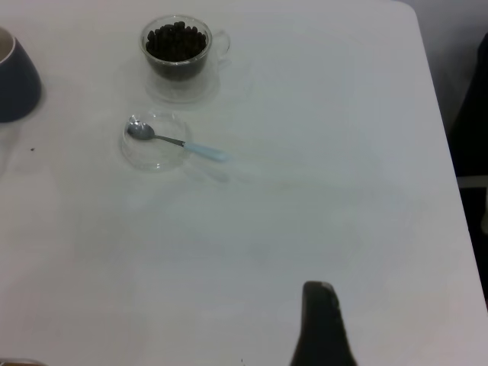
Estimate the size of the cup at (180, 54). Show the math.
Real size ~ 10.7 cm
Endpoints: (168, 100), (191, 17)
Apparent size = sqrt((191 - 168)**2 + (100 - 17)**2) = 86 px
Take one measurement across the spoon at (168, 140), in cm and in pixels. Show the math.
Real size ~ 12.5 cm
Endpoints: (129, 125), (221, 162)
Apparent size = sqrt((221 - 129)**2 + (162 - 125)**2) = 99 px
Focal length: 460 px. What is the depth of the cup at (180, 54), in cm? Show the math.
Depth = focal length * real size / apparent size = 460 * 10.7 / 86 = 57.2 cm
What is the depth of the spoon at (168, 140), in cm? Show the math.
Depth = focal length * real size / apparent size = 460 * 12.5 / 99 = 58.1 cm
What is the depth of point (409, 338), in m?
0.456
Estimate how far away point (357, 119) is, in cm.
60.1
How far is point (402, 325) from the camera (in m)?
0.462
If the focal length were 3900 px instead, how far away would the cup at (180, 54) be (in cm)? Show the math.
Depth = focal length * real size / apparent size = 3900 * 10.7 / 86 = 485.2 cm
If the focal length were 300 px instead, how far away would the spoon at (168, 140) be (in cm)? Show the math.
Depth = focal length * real size / apparent size = 300 * 12.5 / 99 = 37.9 cm
